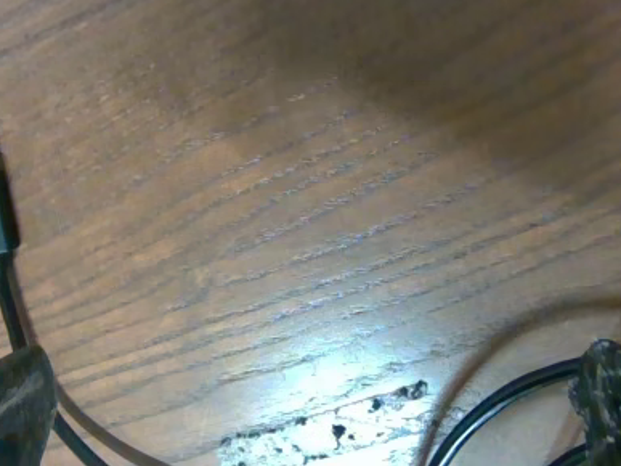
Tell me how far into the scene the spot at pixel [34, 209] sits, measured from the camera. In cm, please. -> Looks like 17.7 centimeters.
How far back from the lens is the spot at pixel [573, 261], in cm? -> Its depth is about 14.5 centimeters.
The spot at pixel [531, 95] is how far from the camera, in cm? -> That's 13.8 centimeters.
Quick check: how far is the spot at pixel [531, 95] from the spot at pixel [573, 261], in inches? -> roughly 1.9 inches
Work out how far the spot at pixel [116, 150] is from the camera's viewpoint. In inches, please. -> Depth: 6.6 inches.
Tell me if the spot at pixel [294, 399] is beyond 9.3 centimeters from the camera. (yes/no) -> yes
